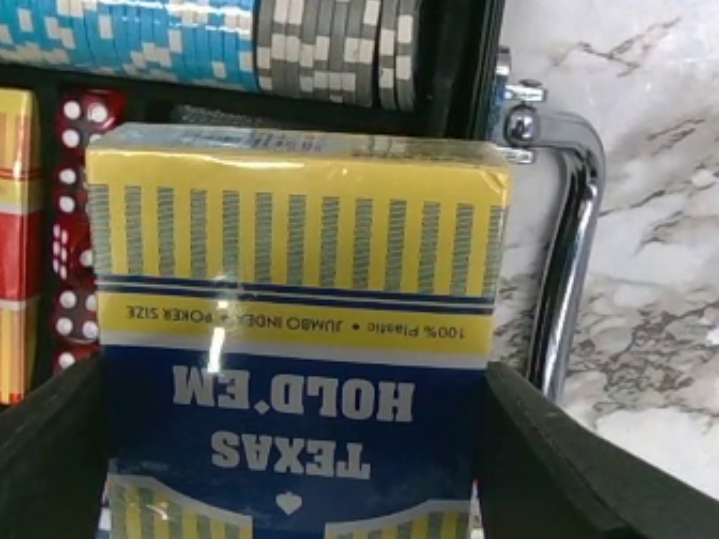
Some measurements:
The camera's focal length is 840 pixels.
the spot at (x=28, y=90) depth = 8.7 inches
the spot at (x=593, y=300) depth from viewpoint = 9.7 inches
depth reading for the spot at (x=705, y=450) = 9.9 inches
